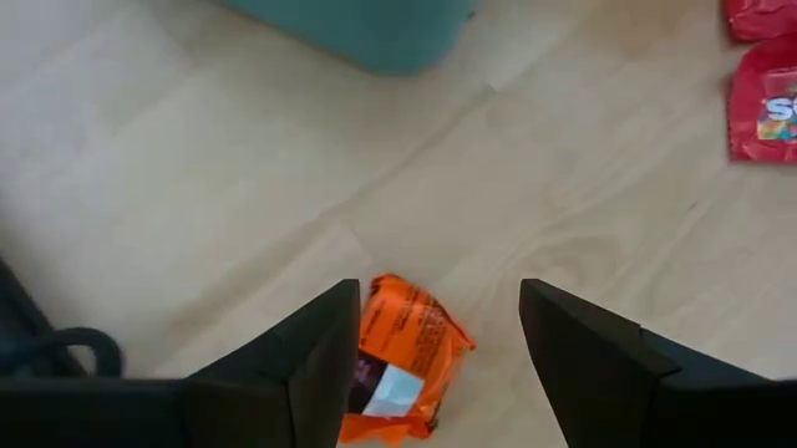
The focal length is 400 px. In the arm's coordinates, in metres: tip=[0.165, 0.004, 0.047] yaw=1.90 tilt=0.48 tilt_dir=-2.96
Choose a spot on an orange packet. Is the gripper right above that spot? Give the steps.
Orange packet: at (416, 344)
Going straight down, the gripper lands at: (419, 292)
Gap right in the image ≈ -0.001 m
Gap up in the image ≈ -0.020 m
Image right, in the arm's axes = (cos(yaw), sin(yaw)) = (cos(1.90), sin(1.90)) = (-0.323, 0.946)
Image up, in the arm's axes = (-sin(yaw), cos(yaw)) = (-0.946, -0.323)
Move = gap right × image right + gap up × image up = -0.001 × (-0.323, 0.946) + (-0.020) × (-0.946, -0.323) = (0.019, 0.006) m
Goal = tip + move = (0.165, 0.004) + (0.019, 0.006) = (0.184, 0.010) m
Length of the move = √(0.019² + 0.006²) = 0.01992 m
Lined up (within 0.02 m)? 0.01992 < 0.02, so yes
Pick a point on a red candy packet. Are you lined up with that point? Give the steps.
Red candy packet: at (762, 110)
Going straight down, the gripper lands at: (419, 292)
Gap right in the image ≈ 0.158 m
Gap up in the image ≈ 0.080 m
Image right, in the arm's axes = (cos(yaw), sin(yaw)) = (cos(1.90), sin(1.90)) = (-0.323, 0.946)
Image up, in the arm's axes = (-sin(yaw), cos(yaw)) = (-0.946, -0.323)
Move = gap right × image right + gap up × image up = 0.158 × (-0.323, 0.946) + 0.080 × (-0.946, -0.323) = (-0.127, 0.124) m
Goal = tip + move = (0.165, 0.004) + (-0.127, 0.124) = (0.038, 0.128) m
Length of the move = √((-0.127)² + 0.124²) = 0.177 m
Lined up (within 0.02 m)? 0.177 ≥ 0.02, so no
